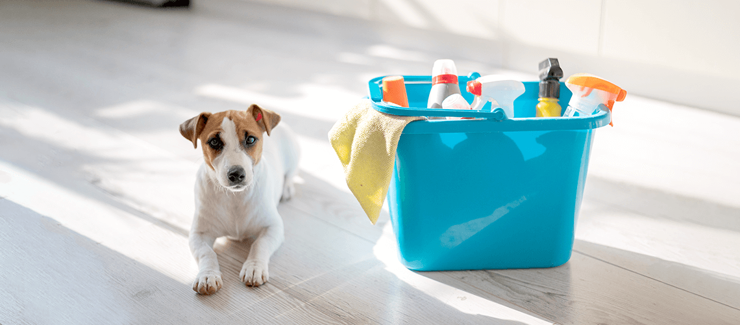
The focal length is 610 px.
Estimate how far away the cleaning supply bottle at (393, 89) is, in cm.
107.0
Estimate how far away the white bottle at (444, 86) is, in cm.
106.8
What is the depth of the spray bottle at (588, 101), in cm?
100.4
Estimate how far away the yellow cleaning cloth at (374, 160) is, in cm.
101.6
